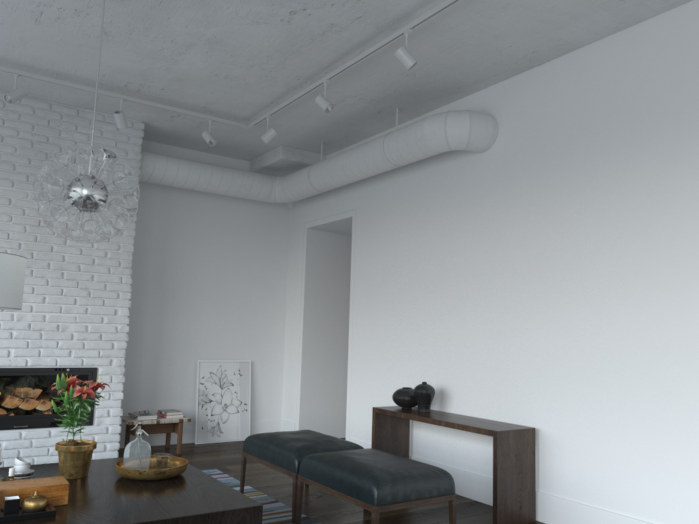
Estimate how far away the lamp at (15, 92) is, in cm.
470.1
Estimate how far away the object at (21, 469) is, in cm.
317.9
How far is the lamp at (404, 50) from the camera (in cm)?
385.0
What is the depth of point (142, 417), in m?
5.92
